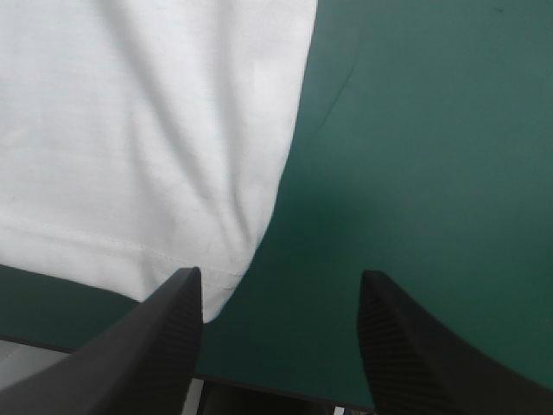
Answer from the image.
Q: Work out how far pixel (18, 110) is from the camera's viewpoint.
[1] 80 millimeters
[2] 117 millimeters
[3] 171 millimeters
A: [3]
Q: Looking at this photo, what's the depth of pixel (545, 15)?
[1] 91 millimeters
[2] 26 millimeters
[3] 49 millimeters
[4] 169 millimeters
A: [4]
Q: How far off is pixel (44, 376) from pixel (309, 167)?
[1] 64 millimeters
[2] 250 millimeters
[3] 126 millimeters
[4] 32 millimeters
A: [3]
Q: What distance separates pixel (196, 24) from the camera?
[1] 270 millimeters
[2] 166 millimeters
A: [2]
